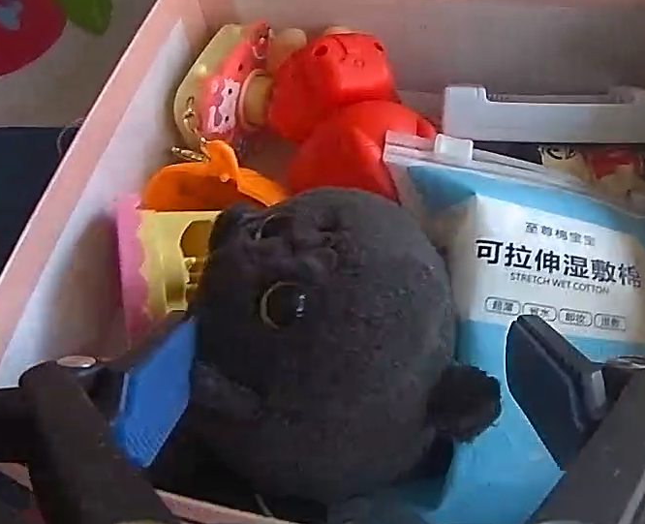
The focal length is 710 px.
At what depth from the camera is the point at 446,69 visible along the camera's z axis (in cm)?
26.2

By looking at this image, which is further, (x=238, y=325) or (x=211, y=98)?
(x=211, y=98)

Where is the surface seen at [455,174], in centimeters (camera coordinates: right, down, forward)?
(3.8, -2.5, 20.5)

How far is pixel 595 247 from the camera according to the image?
191 millimetres

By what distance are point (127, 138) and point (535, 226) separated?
13.8 centimetres

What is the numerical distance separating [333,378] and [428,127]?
0.11 meters

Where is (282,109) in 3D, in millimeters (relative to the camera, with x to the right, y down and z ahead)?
(-15, -55, 258)

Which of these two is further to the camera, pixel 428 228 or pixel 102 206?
pixel 102 206

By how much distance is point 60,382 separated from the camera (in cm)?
9.4

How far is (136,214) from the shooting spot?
0.21m

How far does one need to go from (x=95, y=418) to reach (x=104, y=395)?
0.066 ft

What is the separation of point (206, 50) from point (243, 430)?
15.7 cm

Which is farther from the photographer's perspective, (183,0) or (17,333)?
(183,0)

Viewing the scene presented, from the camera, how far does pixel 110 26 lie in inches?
12.45

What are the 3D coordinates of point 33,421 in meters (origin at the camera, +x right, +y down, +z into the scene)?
(-0.037, 0.021, 0.086)

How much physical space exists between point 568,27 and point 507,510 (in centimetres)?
17.1

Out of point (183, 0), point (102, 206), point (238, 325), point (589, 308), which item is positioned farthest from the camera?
point (183, 0)

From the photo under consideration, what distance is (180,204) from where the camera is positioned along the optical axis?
0.740 ft

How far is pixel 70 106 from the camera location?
0.33 metres

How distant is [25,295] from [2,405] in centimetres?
11.8

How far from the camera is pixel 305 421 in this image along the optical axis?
0.524 feet

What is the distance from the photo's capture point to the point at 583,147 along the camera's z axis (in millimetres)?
236

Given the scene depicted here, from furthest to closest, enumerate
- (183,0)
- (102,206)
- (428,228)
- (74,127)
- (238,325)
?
(74,127)
(183,0)
(102,206)
(428,228)
(238,325)
